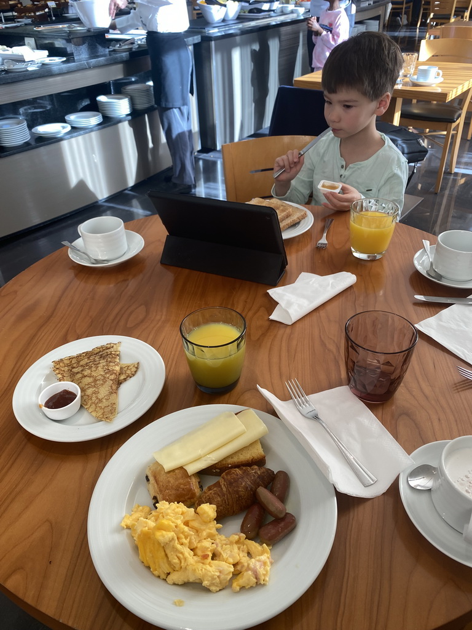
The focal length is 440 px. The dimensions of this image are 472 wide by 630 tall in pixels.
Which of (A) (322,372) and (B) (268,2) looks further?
(B) (268,2)

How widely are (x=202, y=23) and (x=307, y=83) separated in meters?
2.08

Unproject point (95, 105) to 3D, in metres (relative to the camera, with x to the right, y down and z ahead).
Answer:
(-1.25, -1.87, 3.90)

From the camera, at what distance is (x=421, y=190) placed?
386 centimetres

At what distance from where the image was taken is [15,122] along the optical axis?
315 centimetres

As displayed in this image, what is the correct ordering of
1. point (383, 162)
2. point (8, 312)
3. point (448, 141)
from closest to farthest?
point (8, 312), point (383, 162), point (448, 141)

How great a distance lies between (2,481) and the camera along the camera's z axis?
0.73 meters

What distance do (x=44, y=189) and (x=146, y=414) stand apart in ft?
9.94

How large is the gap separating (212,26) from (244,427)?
4.85m

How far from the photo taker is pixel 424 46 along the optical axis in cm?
427

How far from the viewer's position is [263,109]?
5.31 metres

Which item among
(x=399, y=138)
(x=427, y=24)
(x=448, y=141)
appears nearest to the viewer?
(x=399, y=138)

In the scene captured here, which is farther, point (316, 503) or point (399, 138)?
point (399, 138)

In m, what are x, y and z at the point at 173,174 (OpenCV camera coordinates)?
(-0.58, -1.31, 4.07)

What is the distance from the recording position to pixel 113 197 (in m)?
3.91

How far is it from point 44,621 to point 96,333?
0.60 metres

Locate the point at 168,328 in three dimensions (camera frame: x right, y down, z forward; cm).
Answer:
(-17, 3, 106)

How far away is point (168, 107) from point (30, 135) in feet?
3.65

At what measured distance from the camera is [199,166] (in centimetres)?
451

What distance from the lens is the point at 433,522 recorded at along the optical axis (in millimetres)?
637

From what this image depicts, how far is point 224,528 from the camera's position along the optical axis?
667mm

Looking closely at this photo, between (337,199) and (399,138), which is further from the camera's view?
(399,138)

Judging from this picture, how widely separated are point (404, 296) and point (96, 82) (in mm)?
3228
